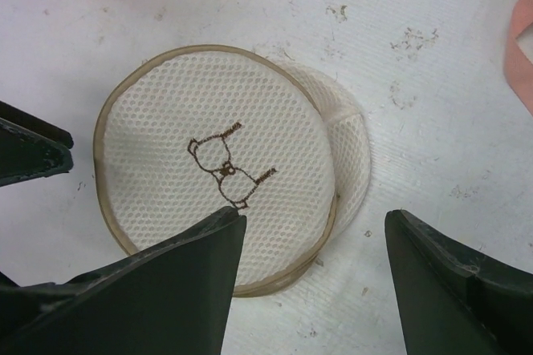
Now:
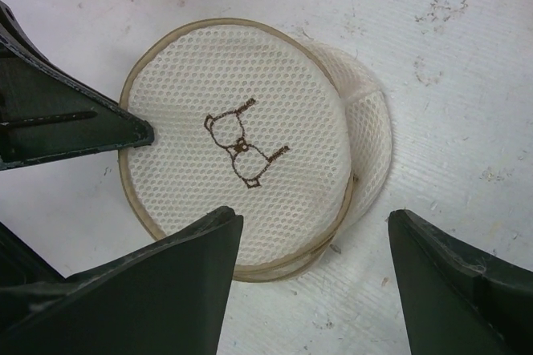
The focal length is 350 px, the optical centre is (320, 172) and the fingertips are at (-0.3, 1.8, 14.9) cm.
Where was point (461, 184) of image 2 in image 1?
[433, 201]
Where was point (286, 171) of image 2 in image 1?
[274, 192]
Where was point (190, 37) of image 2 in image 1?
[175, 62]
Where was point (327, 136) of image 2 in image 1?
[312, 158]
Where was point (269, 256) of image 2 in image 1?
[260, 274]
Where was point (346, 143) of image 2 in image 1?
[330, 164]
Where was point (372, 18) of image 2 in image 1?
[350, 42]
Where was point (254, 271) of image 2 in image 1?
[244, 291]
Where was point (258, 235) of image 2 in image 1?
[248, 255]
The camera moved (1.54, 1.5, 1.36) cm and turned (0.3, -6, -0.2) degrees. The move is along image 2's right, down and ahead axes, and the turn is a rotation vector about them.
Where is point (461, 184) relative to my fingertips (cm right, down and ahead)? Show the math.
Match in image 1: (433, 201)
Lens distortion: small
Corrected for the turn = (433, 201) rotated by (-0.3, 6, 0.2) degrees = (475, 205)
Disparity in y = 205 - 184 = 21 px
Pixels from centre = 205 - 172 = 33 px
Depth = (focal length * move down - pixels from centre * move ahead) / disparity = (350 * 1.5 - 33 * 1.36) / 21 = (525 - 44.88) / 21 = 480.12 / 21 = 22.9 cm
Right of the camera = (x - centre x) * depth / focal length = (461 - 320) * 22.9 / 350 = 9.2 cm
Down from the camera = (y - centre y) * depth / focal length = (184 - 172) * 22.9 / 350 = 0.8 cm
Offset = (right, down, depth) - fingertips = (9.2, 0.8, 22.9) - (-0.3, 1.8, 14.9) = (9.5, -1.0, 8.0) cm
Would the fingertips close on that exact spot? no
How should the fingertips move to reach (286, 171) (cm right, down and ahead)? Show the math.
Match in image 1: (274, 192)
Lens distortion: small
Corrected for the turn = (274, 192) rotated by (-0.3, 6, 0.2) degrees = (311, 194)
Disparity in x = 311 - 286 = 25 px
Pixels from centre = 311 - 320 = -9 px
Depth = (focal length * move right - pixels from centre * move ahead) / disparity = (350 * 1.54 - (-9) * 1.36) / 25 = (539 - (-12.24)) / 25 = 551.24 / 25 = 22.0 cm
Right of the camera = (x - centre x) * depth / focal length = (286 - 320) * 22.0 / 350 = -2.1 cm
Down from the camera = (y - centre y) * depth / focal length = (171 - 172) * 22.0 / 350 = -0.1 cm
Offset = (right, down, depth) - fingertips = (-2.1, -0.1, 22.0) - (-0.3, 1.8, 14.9) = (-1.8, -1.9, 7.1) cm
Would the fingertips close on that exact spot? no
